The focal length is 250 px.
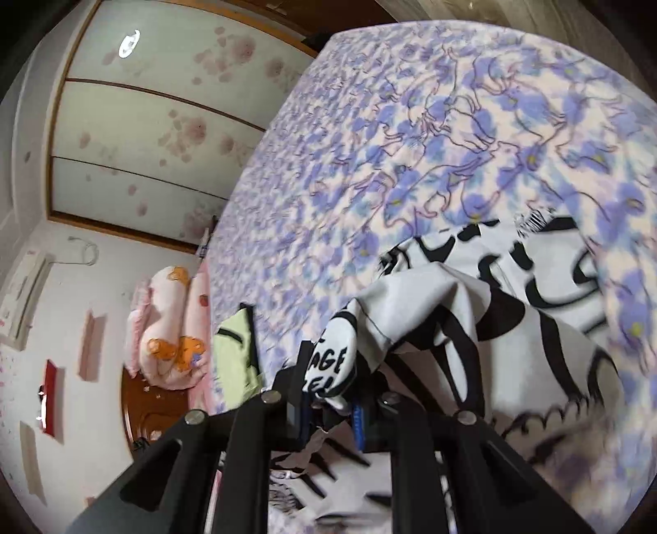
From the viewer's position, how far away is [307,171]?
0.618 m

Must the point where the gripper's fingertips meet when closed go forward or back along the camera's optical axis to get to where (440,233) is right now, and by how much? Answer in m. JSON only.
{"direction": "forward", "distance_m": 0.144}

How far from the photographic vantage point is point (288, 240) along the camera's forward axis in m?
0.609

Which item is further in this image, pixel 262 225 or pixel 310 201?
pixel 262 225

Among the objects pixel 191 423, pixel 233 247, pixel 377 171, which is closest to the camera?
pixel 191 423

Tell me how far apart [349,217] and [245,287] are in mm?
499

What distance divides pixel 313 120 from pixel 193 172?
1.542m

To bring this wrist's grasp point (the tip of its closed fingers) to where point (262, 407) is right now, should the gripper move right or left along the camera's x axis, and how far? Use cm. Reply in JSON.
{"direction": "left", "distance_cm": 2.3}

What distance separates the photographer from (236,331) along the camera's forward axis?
717 mm

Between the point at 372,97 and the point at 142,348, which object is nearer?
the point at 372,97

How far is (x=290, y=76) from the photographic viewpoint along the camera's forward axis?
1380mm

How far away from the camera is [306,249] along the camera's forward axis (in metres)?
0.533

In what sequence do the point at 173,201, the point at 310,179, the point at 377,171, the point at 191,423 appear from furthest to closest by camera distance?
1. the point at 173,201
2. the point at 310,179
3. the point at 377,171
4. the point at 191,423

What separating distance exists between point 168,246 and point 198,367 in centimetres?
155.5

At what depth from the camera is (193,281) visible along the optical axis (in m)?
1.358

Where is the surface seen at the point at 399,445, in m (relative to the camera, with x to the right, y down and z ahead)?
(0.019, 0.044, 0.055)

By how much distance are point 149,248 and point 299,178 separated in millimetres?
2106

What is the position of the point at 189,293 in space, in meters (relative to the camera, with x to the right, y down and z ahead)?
(-0.814, 0.065, 1.290)

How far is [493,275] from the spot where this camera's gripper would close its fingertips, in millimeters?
181

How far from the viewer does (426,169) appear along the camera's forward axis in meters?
0.325

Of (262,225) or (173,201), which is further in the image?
(173,201)

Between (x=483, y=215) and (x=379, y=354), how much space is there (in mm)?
248

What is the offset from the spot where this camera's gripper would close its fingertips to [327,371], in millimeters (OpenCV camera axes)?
(-2, -6, -48)

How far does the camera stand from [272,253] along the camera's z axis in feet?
2.177

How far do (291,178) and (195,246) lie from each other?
2037mm

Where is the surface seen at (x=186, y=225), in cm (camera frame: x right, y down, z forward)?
(-138.0, -53.8, 208.1)

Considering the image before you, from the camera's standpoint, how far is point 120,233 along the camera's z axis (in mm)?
1720
